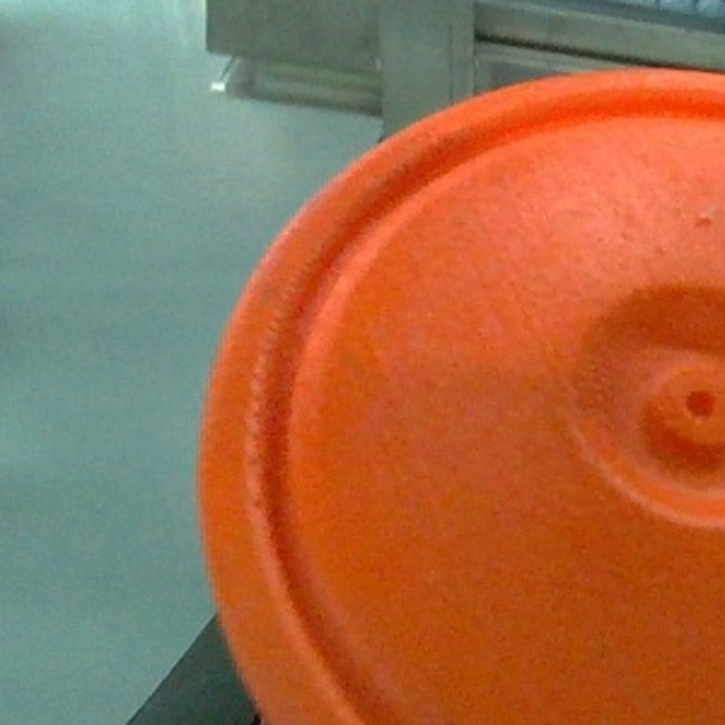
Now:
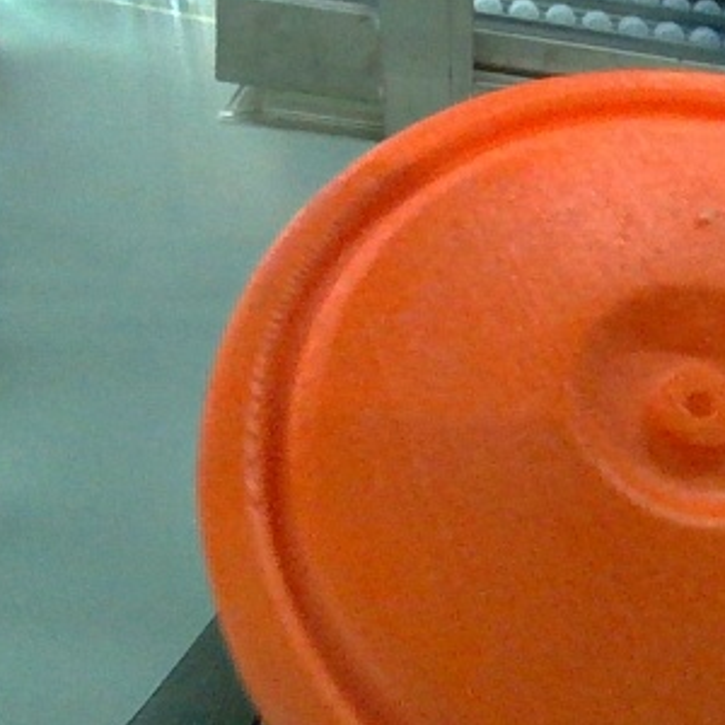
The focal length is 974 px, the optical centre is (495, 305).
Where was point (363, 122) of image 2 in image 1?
[361, 95]
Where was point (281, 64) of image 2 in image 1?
[276, 36]
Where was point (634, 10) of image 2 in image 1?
out of view
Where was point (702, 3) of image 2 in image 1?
out of view
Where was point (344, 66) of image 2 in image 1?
[341, 38]
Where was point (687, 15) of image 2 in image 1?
out of view
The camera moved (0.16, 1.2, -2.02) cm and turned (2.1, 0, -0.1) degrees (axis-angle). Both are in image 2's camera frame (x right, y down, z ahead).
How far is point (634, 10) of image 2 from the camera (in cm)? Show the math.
Same point in image 1: out of view, so can't triangulate
Depth ≈ 101.3 cm
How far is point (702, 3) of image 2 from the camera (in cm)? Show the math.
Same point in image 1: out of view, so can't triangulate
Depth ≈ 108.3 cm
